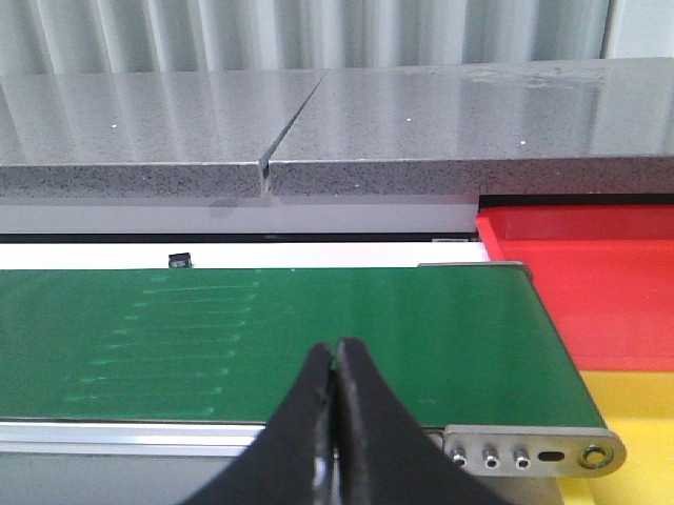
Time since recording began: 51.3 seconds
From the fingertips, how far forward (along the gripper axis) is the red tray at 590,285? 12.8 in.
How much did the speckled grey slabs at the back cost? Can't tell from the photo
How far do the fingertips need to slide left or right to match up with the red tray at 590,285? Roughly 8.8 in right for the red tray at 590,285.
Please say if the spot at 527,451 is on the left or right of the tool. Right for the spot at 527,451.
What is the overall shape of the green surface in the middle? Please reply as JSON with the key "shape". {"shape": "rectangular"}
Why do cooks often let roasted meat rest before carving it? Resting helps the meat keep more of its juices when it is cut.
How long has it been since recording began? 51.3 seconds
Give the horizontal offset in the image from the fingertips to the yellow tray at 632,422. For the yellow tray at 632,422: 7.1 in right.
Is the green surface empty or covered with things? Empty
